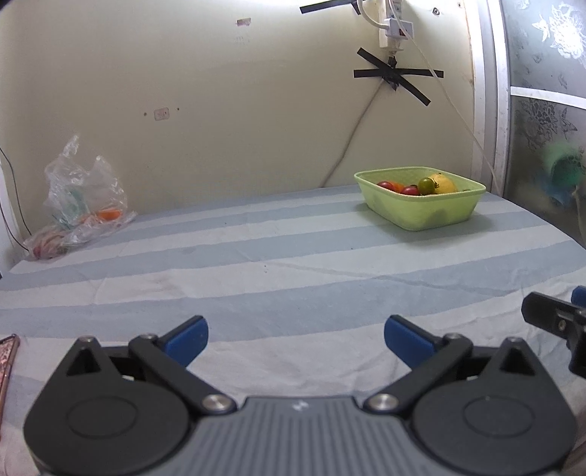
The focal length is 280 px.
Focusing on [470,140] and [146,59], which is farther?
[470,140]

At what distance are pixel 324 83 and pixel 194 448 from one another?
60.7 cm

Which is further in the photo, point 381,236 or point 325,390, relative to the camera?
point 381,236

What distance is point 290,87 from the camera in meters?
0.519

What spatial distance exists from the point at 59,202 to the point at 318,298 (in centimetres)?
56.6

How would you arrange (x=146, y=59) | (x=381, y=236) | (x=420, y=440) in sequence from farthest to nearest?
(x=146, y=59), (x=381, y=236), (x=420, y=440)

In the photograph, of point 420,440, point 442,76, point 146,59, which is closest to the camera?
point 420,440

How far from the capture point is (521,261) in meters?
0.259

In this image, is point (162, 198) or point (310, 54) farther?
point (162, 198)

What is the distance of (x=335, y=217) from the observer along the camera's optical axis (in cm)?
42.0

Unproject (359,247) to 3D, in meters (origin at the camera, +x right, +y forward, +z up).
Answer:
(0.080, 0.331, -0.011)

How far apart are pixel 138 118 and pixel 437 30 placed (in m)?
0.712

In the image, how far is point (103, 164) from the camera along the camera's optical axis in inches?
19.51

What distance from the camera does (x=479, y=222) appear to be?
359mm

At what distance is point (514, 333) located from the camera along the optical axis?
0.579ft

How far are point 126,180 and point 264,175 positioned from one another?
0.317 m

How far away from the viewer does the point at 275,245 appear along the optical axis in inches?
13.94

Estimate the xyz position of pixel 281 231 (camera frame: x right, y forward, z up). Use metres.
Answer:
(-0.016, 0.392, 0.008)

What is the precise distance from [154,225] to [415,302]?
1.502 ft

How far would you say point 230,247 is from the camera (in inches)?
14.33

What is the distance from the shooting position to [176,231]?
17.49 inches

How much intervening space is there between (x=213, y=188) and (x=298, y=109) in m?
0.247

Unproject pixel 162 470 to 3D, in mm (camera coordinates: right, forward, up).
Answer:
(-25, 35, -43)
